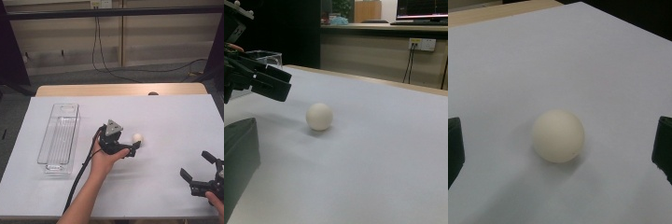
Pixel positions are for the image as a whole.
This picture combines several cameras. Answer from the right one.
**What's the grasp width for the ball located at x=557, y=136? Tell me briefly.**
The ball located at x=557, y=136 is approximately 3.8 centimeters in width.

**What's the depth to the ball located at x=557, y=136? Use a full sentence.**
From the look of it, the ball located at x=557, y=136 is 13.7 centimeters from the camera.

